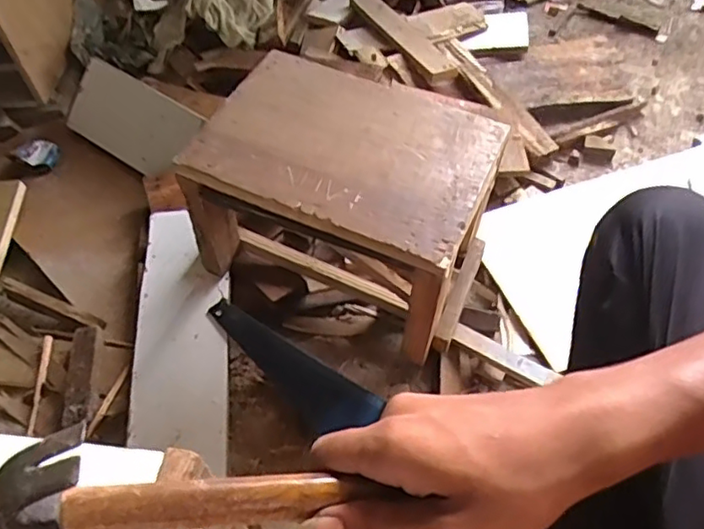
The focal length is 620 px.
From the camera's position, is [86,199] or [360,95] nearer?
[360,95]

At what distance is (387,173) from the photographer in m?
0.68

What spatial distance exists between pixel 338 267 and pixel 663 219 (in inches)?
16.81

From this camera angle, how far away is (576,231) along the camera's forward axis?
100.7 cm

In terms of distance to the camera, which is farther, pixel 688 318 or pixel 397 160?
pixel 397 160

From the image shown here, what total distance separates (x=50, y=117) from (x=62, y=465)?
3.670 ft

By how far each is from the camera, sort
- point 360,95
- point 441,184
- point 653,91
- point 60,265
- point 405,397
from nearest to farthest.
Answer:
point 405,397 → point 441,184 → point 360,95 → point 60,265 → point 653,91

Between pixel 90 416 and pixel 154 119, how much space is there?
1.669 feet

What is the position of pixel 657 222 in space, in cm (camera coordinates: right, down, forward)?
(25.0, -3.4, 51.0)

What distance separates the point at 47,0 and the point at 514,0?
937 millimetres

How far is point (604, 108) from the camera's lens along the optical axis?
3.632 ft

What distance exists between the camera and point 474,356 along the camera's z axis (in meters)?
0.80

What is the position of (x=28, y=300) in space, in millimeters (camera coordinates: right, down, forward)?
(-459, 51, 883)

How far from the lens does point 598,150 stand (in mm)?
1044

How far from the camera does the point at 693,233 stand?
503 millimetres

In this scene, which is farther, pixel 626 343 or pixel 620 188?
pixel 620 188

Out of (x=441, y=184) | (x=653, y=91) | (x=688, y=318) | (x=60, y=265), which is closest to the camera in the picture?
(x=688, y=318)

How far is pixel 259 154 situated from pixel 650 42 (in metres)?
0.92

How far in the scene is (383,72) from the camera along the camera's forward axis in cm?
110.0

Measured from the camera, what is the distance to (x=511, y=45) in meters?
1.19

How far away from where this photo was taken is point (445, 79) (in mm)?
1084

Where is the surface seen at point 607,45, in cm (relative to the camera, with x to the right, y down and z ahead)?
(50.0, -42.9, 121.9)

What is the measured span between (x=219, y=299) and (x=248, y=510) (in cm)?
57.3
